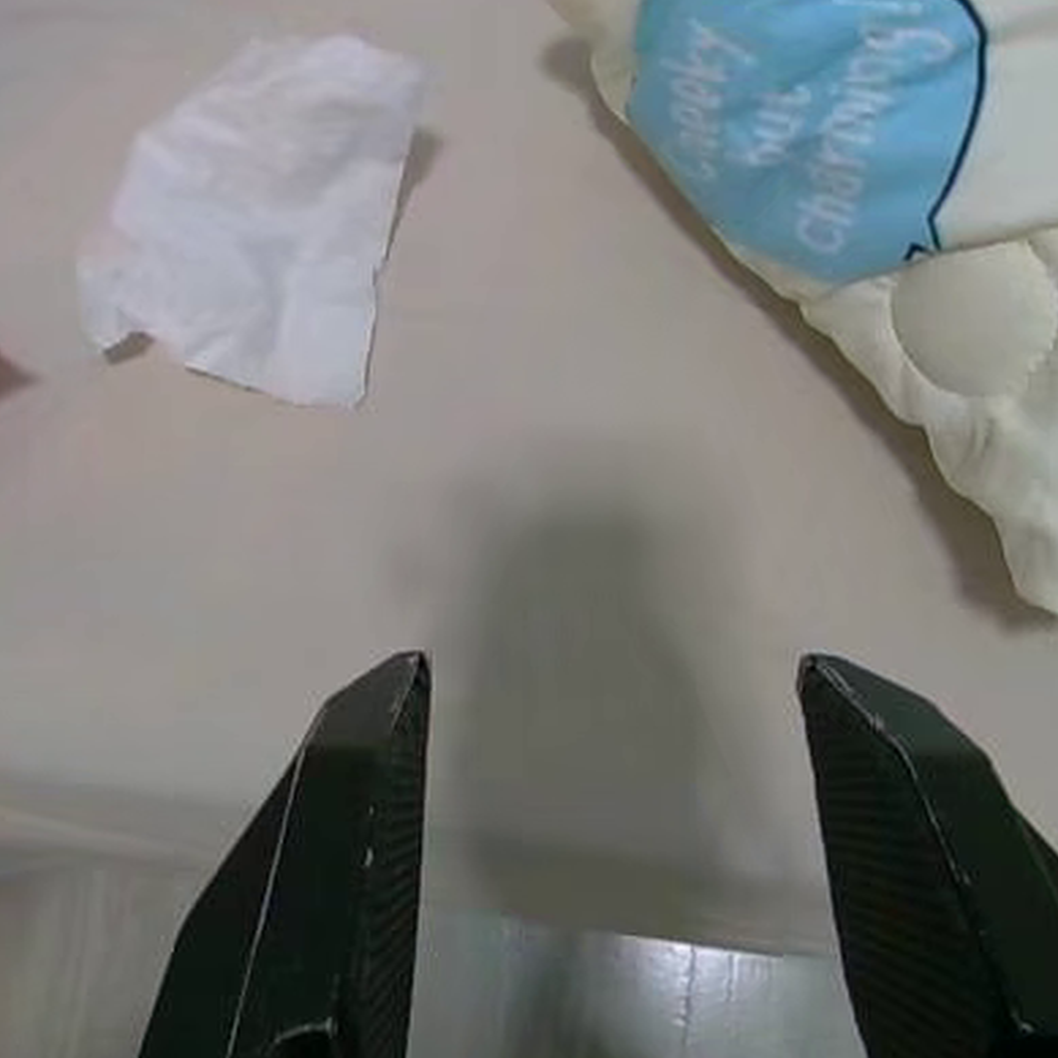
the white tissue located at 240,246 width, estimated: 0.076 meters.
sensor-to-white tissue located at 240,246 distance: 0.303 meters.
